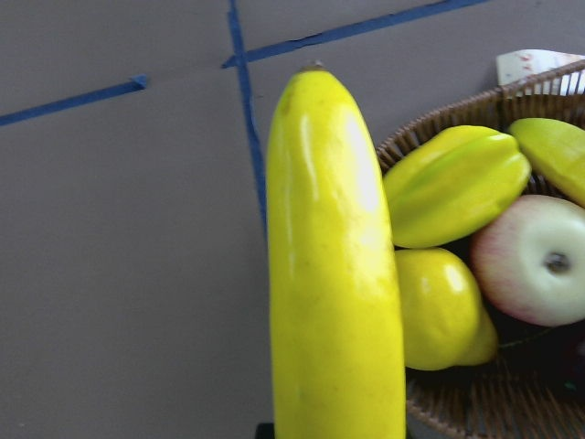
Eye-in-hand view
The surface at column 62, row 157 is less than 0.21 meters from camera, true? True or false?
false
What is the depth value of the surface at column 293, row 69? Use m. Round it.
Seen from the camera, the surface at column 293, row 69 lies at a depth of 0.36 meters.
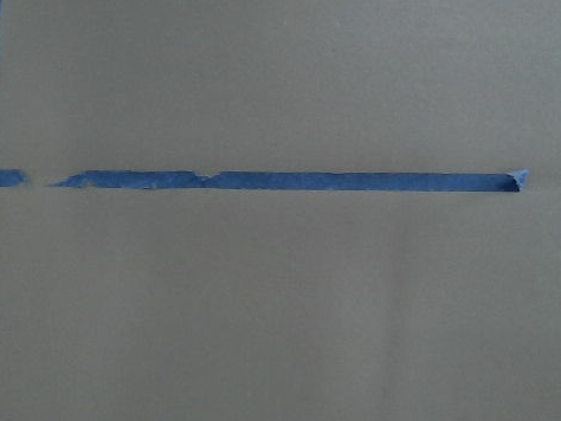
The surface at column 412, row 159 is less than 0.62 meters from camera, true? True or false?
true
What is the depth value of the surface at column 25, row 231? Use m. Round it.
Seen from the camera, the surface at column 25, row 231 lies at a depth of 0.32 meters.
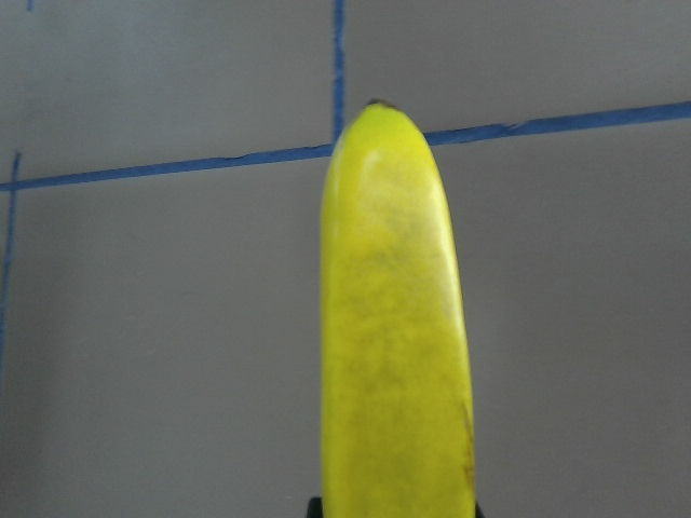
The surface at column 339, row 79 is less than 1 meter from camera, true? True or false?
true
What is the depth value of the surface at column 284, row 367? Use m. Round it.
Seen from the camera, the surface at column 284, row 367 lies at a depth of 0.39 meters.
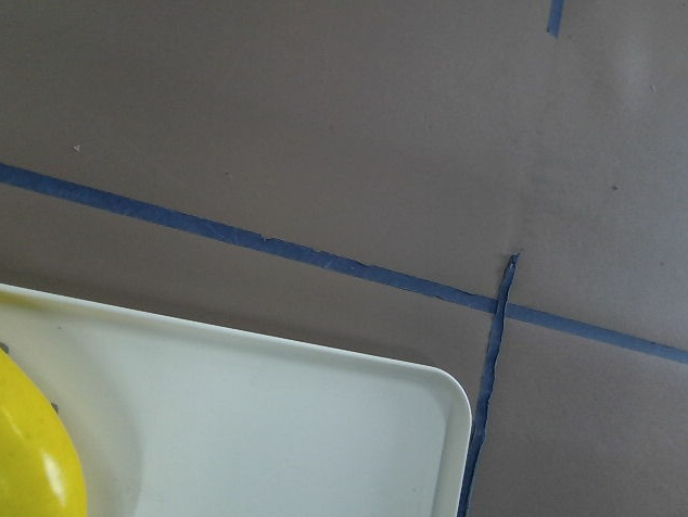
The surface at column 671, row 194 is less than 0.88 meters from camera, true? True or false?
true
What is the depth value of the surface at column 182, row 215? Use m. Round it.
Seen from the camera, the surface at column 182, row 215 lies at a depth of 0.29 meters.
